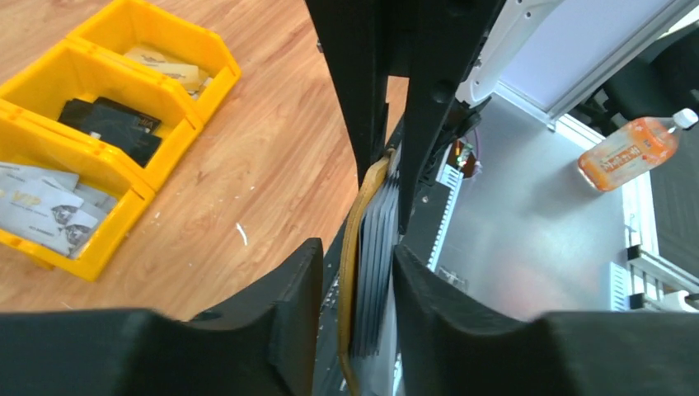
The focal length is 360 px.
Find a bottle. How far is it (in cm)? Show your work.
Position in the image: (641, 144)
Edges: (628, 123), (652, 168)
Size in pixels = √((652 - 628)² + (168 - 123)²) = 51 px
Real size ≈ 9.8 cm
Distance from the camera = focal length · real size / size in pixels = 360 · 9.8 / 51 = 69.2 cm
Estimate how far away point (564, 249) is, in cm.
65.5
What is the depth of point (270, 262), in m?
0.467
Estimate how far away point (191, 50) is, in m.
0.538
